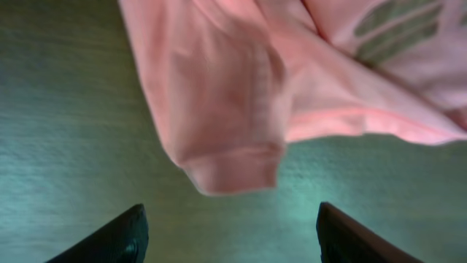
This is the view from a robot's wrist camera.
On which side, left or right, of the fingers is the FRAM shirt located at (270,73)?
Right.
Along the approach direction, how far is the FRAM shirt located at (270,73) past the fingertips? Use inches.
2.5 inches.
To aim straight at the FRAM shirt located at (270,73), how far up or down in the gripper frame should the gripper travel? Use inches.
Up: 1.7 inches.
